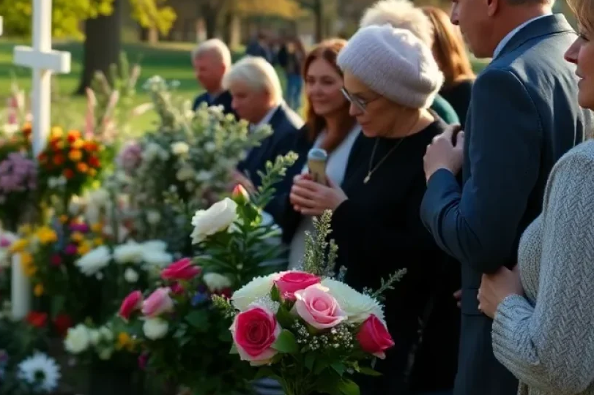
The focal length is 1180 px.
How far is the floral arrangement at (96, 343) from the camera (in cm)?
562.9
